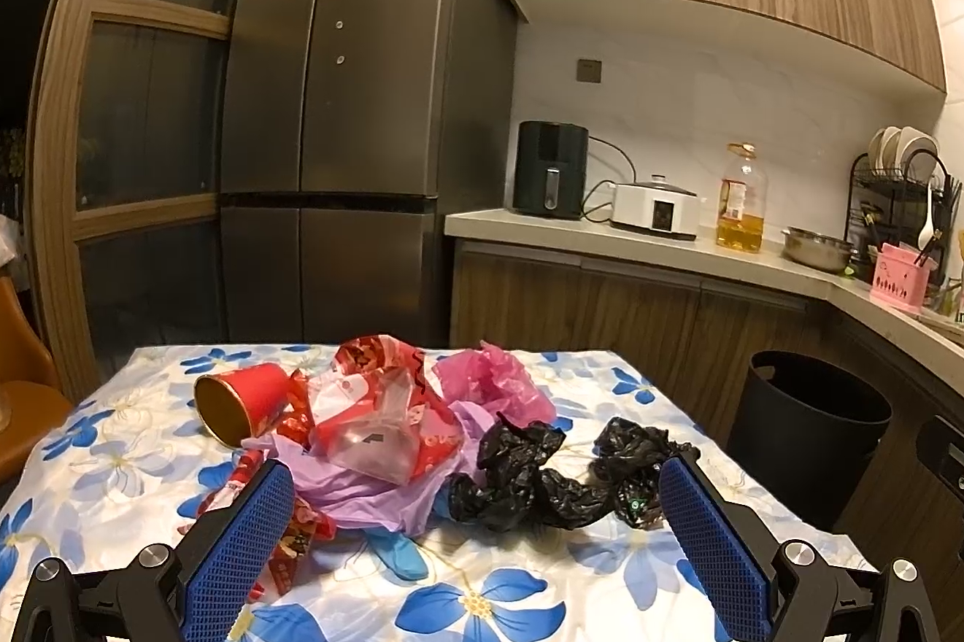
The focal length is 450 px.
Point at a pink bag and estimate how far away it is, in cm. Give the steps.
Pixel: (488, 376)
Edges: (438, 361), (550, 401)
Apparent size = sqrt((550 - 438)^2 + (401 - 361)^2) = 119 px
True size ≈ 11.6 cm
Depth = focal length * true size / apparent size = 450 * 11.6 / 119 = 43.9 cm
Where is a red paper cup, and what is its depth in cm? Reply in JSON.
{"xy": [241, 403], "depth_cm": 34.0}
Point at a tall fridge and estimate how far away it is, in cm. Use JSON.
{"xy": [371, 67], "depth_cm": 87.5}
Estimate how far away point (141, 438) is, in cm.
32.9
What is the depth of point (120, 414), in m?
0.357
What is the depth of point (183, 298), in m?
1.167
